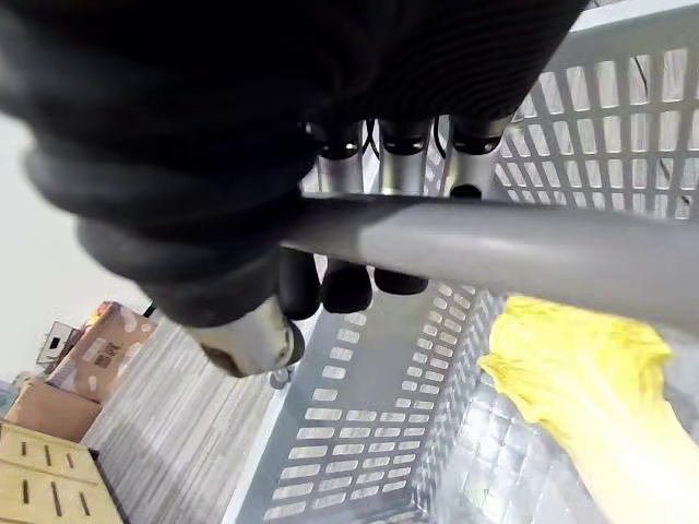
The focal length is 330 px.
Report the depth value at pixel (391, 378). 273 mm, roughly.
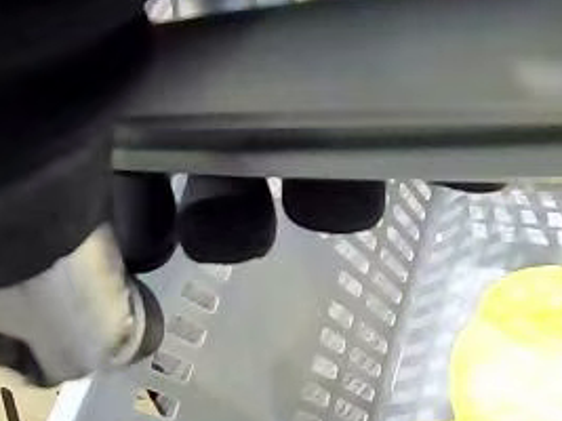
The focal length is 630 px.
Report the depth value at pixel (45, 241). 67 mm, roughly.
